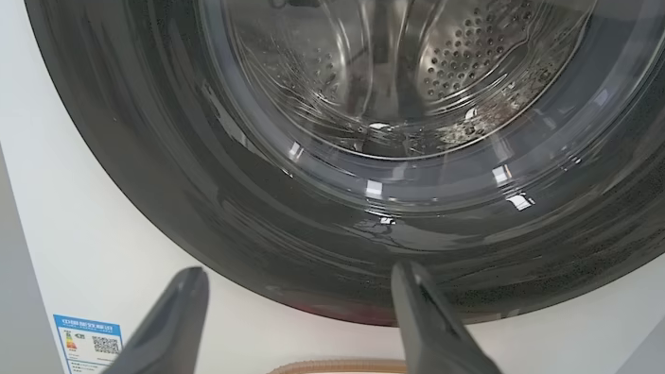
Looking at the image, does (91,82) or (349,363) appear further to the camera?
(349,363)

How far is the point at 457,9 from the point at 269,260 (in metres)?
0.219

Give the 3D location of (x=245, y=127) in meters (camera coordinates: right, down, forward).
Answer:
(-0.062, -0.042, 0.329)

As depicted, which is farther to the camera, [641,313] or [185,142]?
[641,313]

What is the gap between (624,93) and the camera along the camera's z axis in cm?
30.5

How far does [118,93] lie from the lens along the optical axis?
0.282 m

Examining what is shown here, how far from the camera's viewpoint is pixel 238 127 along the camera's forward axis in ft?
1.070

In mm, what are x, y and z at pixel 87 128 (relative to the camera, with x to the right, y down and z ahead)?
(-158, -38, 291)

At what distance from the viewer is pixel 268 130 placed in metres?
0.339

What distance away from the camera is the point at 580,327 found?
0.434 m

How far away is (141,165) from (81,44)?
84mm

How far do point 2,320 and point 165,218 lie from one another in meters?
0.383

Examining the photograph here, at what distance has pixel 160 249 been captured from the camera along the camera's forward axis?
15.04 inches

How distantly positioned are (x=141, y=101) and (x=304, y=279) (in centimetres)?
17.4

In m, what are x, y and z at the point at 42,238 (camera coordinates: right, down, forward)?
(-0.245, 0.043, 0.377)

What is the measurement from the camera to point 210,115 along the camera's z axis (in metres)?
0.311

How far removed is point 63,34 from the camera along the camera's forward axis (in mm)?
258

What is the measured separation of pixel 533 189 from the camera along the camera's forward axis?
340 mm

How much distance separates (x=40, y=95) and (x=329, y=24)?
0.203 m

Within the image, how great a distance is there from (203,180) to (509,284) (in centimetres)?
24.0

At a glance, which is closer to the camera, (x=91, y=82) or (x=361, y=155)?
(x=91, y=82)
